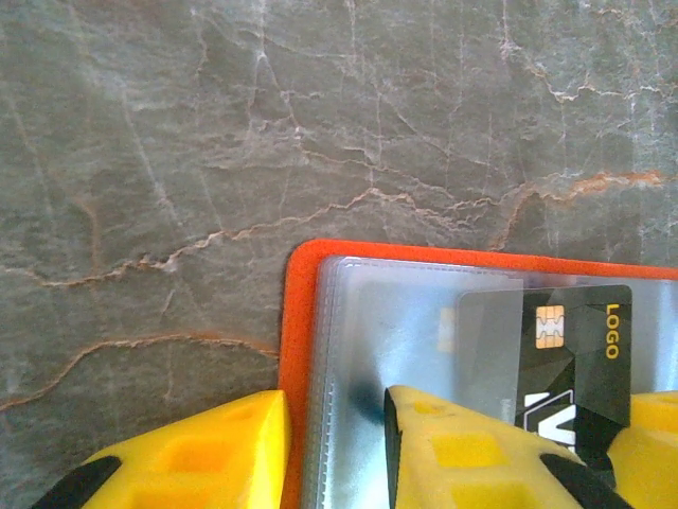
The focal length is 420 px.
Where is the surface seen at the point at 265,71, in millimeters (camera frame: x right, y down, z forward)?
(-15, -39, 88)

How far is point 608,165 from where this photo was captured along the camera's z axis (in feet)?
0.465

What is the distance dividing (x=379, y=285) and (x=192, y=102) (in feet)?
0.179

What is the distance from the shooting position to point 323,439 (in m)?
0.091

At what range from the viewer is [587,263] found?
5.41 inches

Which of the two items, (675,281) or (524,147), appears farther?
(675,281)

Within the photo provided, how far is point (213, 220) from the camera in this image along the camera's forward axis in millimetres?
85

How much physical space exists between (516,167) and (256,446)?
0.103 meters

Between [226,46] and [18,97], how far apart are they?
38 millimetres

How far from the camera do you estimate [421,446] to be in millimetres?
65

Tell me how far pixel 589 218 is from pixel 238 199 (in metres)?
0.117

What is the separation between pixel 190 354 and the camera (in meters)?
0.084

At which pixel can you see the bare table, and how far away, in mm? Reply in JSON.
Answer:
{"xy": [159, 158], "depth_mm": 80}

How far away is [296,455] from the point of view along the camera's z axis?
93 millimetres

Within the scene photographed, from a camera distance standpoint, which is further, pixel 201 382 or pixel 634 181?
pixel 634 181

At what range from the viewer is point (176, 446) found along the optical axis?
0.232ft

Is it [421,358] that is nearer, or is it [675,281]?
[421,358]

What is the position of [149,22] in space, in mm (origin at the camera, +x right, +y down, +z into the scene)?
(-35, -44, 78)
